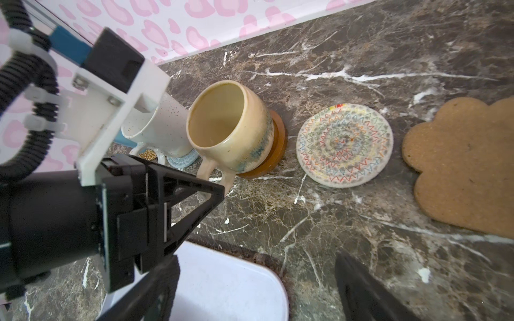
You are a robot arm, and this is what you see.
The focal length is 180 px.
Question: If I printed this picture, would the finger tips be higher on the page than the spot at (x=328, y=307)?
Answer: Yes.

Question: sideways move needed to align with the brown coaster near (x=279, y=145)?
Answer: 3.7cm right.

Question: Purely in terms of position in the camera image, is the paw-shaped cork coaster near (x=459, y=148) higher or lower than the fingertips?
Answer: Higher.

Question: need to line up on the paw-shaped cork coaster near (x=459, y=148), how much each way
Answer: 19.5cm right / 2.0cm up.

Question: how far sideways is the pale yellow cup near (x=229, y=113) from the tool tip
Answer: 3.3cm left.

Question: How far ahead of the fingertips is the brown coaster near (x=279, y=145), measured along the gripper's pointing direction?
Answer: Around 17.2cm.

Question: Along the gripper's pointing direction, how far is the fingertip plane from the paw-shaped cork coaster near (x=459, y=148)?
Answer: Around 9.3cm.

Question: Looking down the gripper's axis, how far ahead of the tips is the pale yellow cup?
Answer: Around 19.2cm.

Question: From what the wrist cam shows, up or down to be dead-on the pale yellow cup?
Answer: Up.

